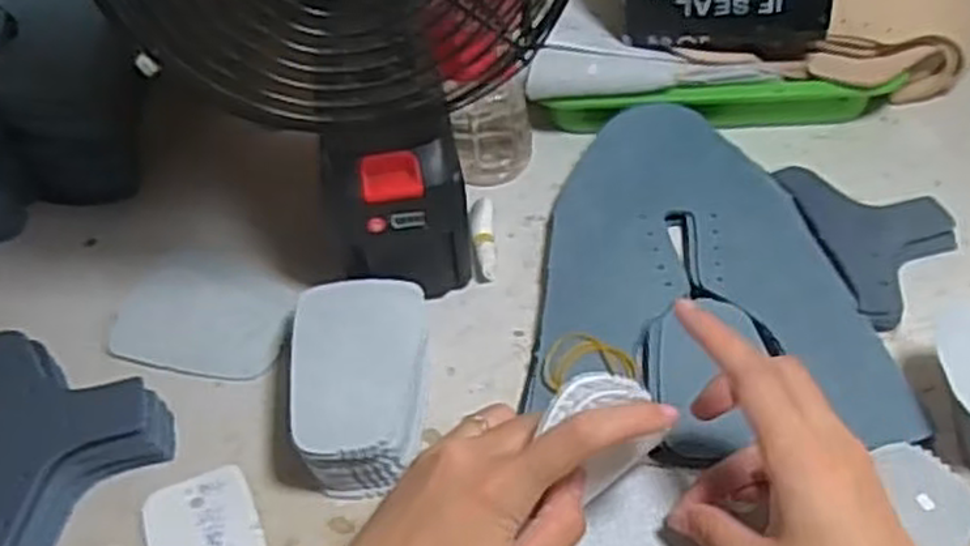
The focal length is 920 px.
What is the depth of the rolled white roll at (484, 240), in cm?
56.0
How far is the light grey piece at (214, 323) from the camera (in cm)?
54.3
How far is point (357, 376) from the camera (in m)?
0.46
